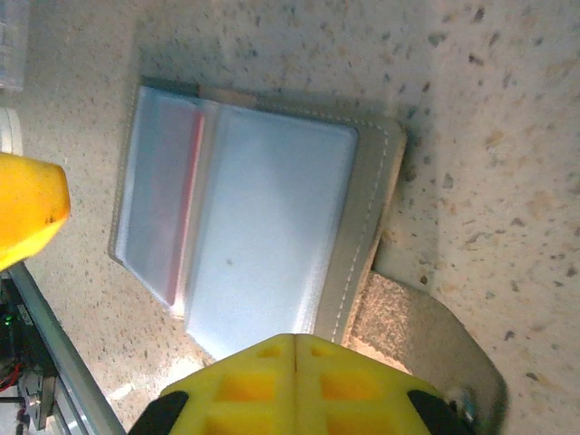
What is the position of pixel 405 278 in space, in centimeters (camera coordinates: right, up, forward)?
(3.1, -1.5, 9.5)

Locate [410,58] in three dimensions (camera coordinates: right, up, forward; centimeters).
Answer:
(3.2, 4.3, 9.3)

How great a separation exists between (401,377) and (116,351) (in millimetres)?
213

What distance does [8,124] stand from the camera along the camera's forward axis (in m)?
0.43

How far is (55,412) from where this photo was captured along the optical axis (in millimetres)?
324

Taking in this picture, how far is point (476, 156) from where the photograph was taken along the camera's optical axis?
0.08 metres

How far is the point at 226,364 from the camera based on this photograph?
0.240 ft

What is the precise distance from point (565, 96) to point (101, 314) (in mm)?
269

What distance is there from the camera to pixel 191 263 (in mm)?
135

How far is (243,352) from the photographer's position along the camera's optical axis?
80mm

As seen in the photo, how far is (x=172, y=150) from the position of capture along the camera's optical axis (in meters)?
0.14

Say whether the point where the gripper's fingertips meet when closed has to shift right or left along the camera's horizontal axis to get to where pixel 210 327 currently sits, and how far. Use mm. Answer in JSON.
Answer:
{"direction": "left", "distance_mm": 31}

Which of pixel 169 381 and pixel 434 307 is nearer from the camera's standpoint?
pixel 434 307

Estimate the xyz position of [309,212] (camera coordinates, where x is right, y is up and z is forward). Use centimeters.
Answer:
(0.5, 0.2, 9.4)

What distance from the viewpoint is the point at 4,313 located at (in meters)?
0.39

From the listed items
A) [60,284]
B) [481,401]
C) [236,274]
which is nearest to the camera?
[481,401]

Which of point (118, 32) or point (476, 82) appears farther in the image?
point (118, 32)

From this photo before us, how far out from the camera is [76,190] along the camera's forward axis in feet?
0.89

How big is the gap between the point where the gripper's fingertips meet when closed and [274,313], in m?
0.02

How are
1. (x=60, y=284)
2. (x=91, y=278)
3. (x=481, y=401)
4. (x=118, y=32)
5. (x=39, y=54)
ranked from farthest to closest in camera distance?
(x=39, y=54) → (x=60, y=284) → (x=91, y=278) → (x=118, y=32) → (x=481, y=401)

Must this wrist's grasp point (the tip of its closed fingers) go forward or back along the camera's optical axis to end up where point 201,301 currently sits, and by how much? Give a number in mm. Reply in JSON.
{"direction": "forward", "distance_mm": 38}

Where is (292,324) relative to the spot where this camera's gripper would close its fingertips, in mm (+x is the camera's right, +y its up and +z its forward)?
(-1, 5, 9)

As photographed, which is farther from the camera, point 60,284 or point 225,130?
point 60,284

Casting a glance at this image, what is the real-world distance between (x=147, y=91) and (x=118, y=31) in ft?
0.25

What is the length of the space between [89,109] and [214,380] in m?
0.25

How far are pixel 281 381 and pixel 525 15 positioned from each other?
0.09 m

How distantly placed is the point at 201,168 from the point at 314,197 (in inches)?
2.06
